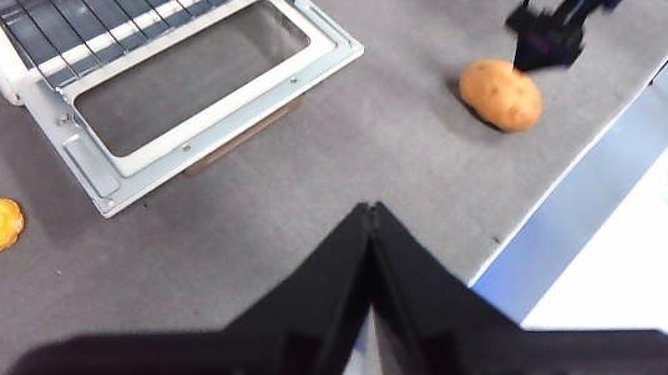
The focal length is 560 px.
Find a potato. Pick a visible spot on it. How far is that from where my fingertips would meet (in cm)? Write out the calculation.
Where the fingertips would meet: at (374, 242), depth ~ 12.3 cm
Potato: at (500, 92), depth ~ 58.5 cm
Ahead = object depth - fingertip depth = 58.5 - 12.3 = 46.2 cm
Right of the fingertips ~ 13.4 cm
Down from the fingertips ~ -4.4 cm
Total distance = sqrt(ahead**2 + right**2 + down**2) = sqrt(46.2**2 + 13.4**2 + (-4.4)**2) = 48.3 cm
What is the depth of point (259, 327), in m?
0.079
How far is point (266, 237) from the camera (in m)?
0.519
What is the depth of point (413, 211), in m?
0.551
